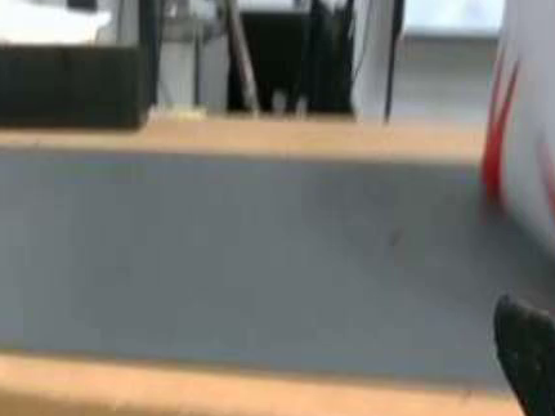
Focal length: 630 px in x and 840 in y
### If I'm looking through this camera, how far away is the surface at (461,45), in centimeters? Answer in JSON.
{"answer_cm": 297.0}

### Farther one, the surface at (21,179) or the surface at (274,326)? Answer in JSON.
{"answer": "surface at (21,179)"}

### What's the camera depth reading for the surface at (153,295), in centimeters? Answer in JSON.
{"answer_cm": 31.4}

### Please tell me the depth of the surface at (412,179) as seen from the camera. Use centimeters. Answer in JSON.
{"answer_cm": 56.7}

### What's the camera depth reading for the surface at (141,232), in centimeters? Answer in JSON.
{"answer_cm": 40.2}

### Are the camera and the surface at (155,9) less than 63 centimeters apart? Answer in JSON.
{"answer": false}

